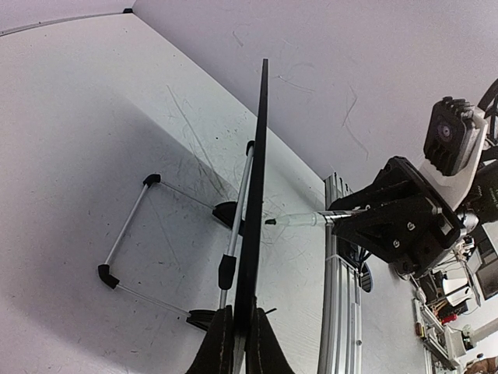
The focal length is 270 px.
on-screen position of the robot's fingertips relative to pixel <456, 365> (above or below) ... Above.
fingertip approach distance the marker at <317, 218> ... 8.4 centimetres.
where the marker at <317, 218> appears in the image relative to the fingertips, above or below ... Above.
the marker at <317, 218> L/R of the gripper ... Right.
